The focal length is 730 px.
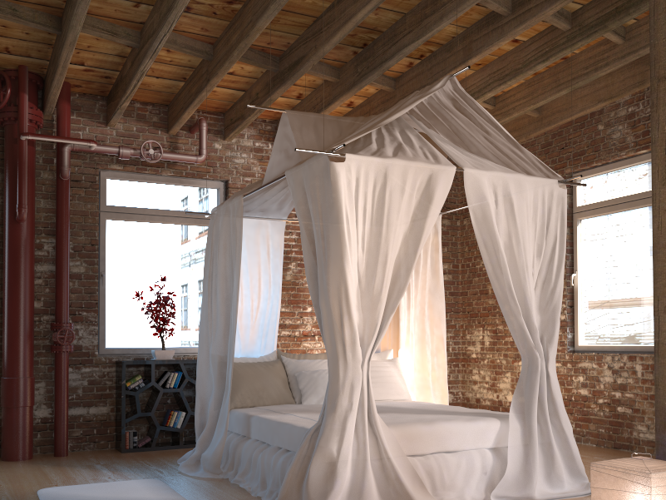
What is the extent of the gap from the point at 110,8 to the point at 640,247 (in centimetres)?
489

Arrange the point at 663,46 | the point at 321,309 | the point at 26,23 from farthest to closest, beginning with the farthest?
the point at 26,23
the point at 321,309
the point at 663,46

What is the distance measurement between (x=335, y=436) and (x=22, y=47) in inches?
167

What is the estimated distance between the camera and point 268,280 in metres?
6.38

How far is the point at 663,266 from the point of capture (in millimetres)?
3253

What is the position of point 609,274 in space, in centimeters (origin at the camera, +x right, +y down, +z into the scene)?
(262, 23, 698)

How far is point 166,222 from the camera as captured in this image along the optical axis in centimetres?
742

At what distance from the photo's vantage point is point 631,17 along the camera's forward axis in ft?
17.6

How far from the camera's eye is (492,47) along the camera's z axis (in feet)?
19.0

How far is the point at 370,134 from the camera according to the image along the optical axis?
16.3 ft

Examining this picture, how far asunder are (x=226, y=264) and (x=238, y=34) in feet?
5.65

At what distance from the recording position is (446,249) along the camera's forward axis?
886cm

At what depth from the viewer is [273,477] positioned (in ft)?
15.1

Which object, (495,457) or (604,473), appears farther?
(495,457)

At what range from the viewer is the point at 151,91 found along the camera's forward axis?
23.4 feet

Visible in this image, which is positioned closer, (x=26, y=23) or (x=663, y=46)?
(x=663, y=46)

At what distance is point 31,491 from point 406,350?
340 centimetres

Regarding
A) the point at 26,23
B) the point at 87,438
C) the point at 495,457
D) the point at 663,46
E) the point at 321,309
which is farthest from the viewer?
the point at 87,438

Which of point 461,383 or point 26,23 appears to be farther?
point 461,383

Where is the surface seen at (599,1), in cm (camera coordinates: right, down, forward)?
(196, -182, 560)

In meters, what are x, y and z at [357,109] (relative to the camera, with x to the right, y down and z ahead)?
(0.24, -1.42, 7.64)

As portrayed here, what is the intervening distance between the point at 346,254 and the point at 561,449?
203 cm

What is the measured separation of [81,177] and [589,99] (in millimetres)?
4890
